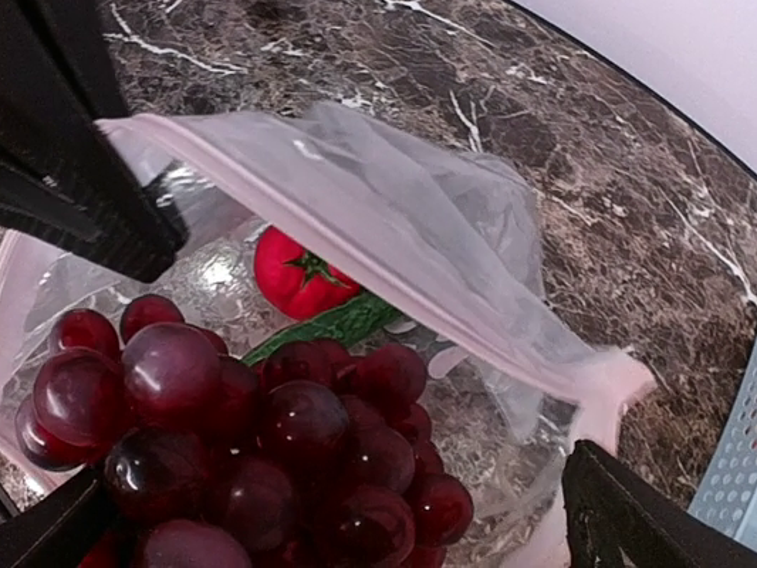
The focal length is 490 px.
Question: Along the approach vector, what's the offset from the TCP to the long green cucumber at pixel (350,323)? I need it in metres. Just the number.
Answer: 0.190

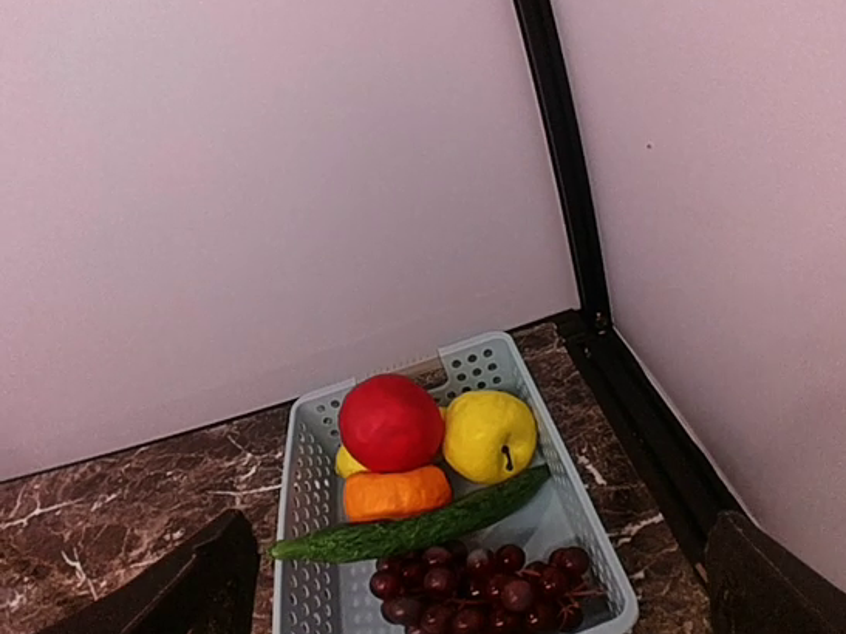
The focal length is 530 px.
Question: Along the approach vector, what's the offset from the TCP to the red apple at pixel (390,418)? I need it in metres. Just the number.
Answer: 0.226

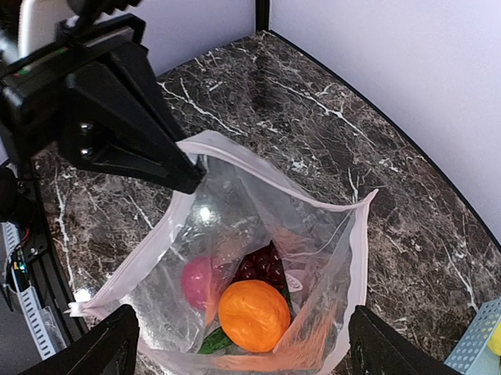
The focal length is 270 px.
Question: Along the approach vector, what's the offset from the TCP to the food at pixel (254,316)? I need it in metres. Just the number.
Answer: 0.100

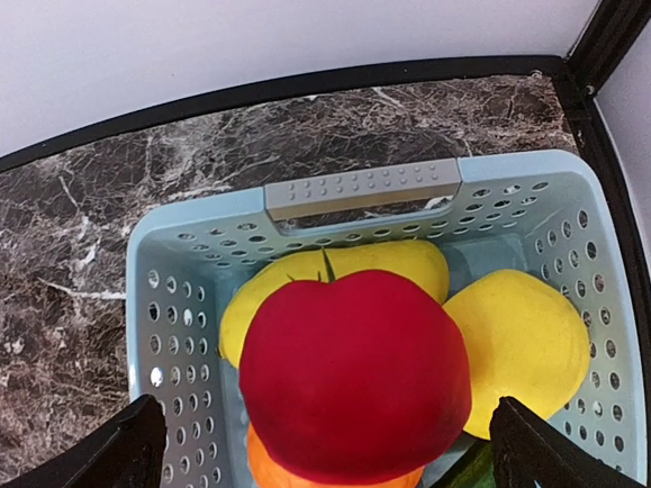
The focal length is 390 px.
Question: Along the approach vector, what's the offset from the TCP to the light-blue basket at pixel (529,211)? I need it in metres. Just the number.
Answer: 0.106

